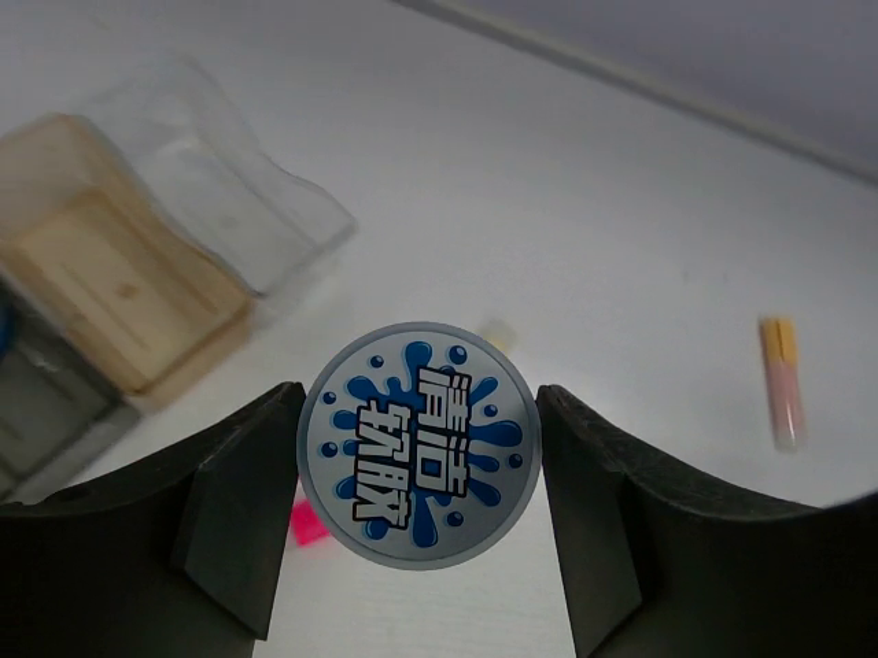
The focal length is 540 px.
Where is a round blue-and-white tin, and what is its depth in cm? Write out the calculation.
Pixel: (419, 446)
Edge pixels: (419, 322), (419, 569)
Size in pixels = 569 - 322 = 247 px
Actual size ≈ 5.4 cm
Depth = focal length × actual size / size in pixels = 540 × 5.4 / 247 = 11.8 cm
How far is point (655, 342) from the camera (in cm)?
45.2
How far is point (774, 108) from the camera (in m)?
0.588
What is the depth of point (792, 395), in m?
0.458
